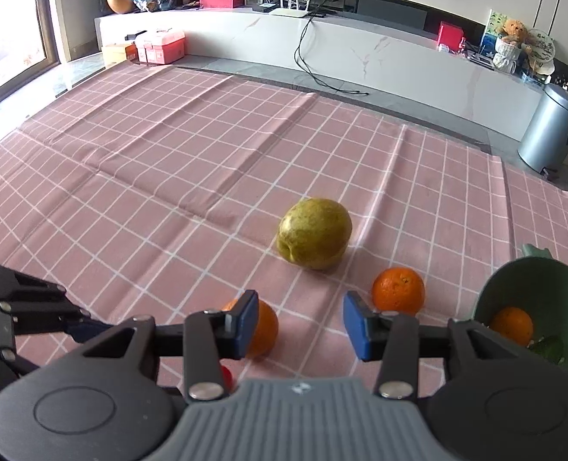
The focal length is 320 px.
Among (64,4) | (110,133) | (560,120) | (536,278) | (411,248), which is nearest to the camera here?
(536,278)

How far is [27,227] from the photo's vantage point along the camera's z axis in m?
0.319

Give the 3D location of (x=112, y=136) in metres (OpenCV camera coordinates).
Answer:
(-0.277, -0.148, 0.451)

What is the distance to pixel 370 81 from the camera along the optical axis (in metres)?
1.517

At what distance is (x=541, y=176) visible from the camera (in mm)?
1149

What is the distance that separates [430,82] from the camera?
4.525 ft

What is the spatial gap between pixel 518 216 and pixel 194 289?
1.385 feet

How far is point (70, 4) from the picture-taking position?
169.5 centimetres

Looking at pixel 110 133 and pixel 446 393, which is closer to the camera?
pixel 446 393

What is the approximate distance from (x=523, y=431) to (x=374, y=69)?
171.9 cm

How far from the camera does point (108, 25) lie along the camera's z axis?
1.854 meters

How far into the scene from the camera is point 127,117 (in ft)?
1.605

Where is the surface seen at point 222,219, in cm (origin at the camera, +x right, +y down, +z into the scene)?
(-6.5, -1.1, 33.9)

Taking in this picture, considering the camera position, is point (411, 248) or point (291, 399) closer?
point (291, 399)

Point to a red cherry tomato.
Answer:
(226,377)

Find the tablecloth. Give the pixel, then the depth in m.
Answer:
[178, 155], 0.413 m

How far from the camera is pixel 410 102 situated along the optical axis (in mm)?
1475

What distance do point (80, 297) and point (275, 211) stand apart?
22.6 centimetres

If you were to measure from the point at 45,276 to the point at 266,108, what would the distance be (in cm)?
41.1

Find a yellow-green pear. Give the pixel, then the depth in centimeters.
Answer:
(314, 239), 26.2 centimeters
